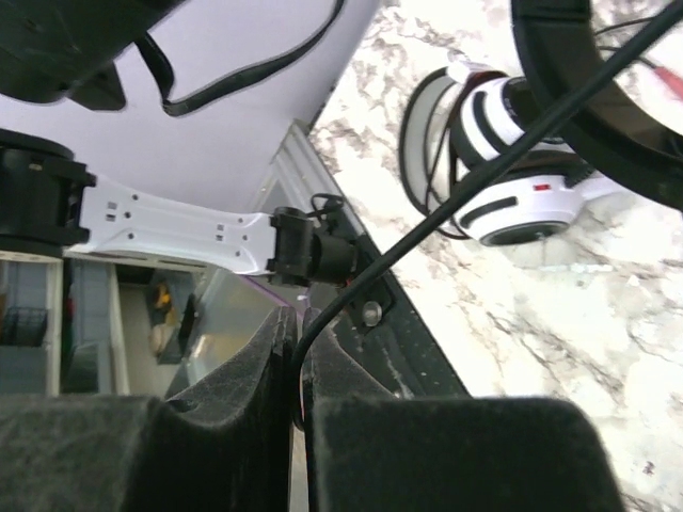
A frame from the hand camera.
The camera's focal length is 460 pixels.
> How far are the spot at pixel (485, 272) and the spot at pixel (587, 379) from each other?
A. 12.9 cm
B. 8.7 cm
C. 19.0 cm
A
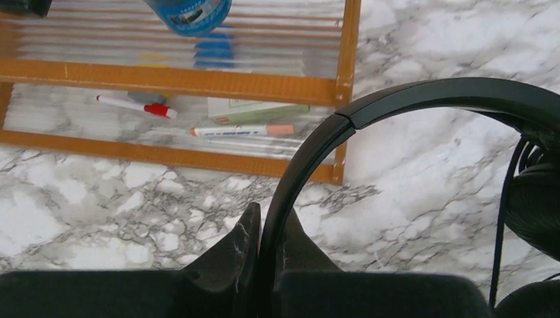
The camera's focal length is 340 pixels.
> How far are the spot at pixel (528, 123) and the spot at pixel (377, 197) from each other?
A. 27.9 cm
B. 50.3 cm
A
